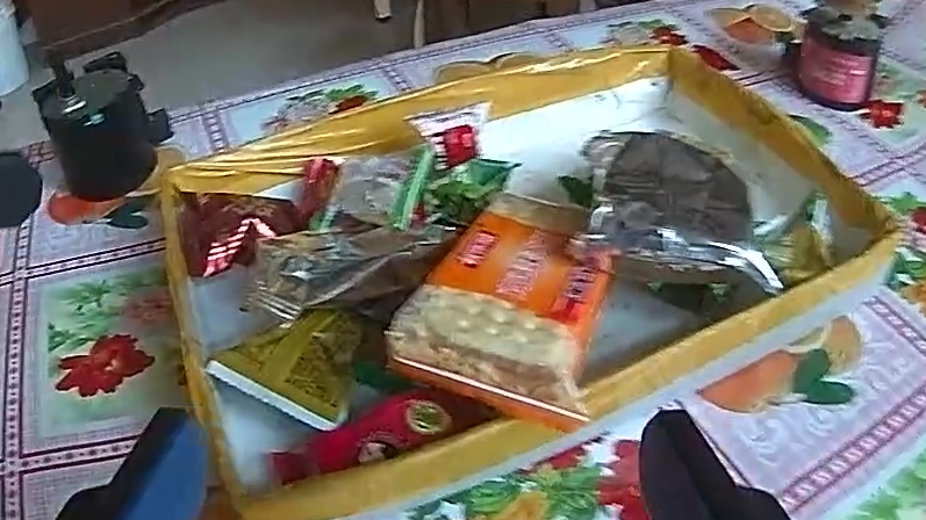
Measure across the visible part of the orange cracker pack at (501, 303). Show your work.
True size ≈ 5.8 cm
Edges: (423, 286), (595, 324)
Size in pixels = √((595 − 423)² + (324 − 286)²) = 176 px
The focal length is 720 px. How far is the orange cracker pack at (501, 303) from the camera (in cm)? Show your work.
Distance from the camera = focal length × true size / size in pixels = 720 × 5.8 / 176 = 23.7 cm
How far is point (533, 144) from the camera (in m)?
0.391
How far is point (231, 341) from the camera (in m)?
0.284
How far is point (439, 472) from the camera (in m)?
0.212
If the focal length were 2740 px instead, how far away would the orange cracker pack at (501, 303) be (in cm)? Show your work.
Distance from the camera = focal length × true size / size in pixels = 2740 × 5.8 / 176 = 90.3 cm
